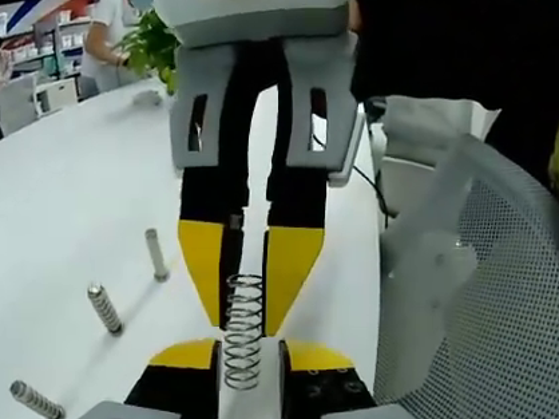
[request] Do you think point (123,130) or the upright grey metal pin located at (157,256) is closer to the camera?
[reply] the upright grey metal pin located at (157,256)
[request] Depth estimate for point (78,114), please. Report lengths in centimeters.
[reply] about 81.0cm
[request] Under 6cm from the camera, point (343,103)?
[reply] no
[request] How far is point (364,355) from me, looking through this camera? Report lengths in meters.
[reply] about 0.208m
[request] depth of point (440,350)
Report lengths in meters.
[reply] about 0.191m
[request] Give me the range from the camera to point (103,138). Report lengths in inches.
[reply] about 22.8in
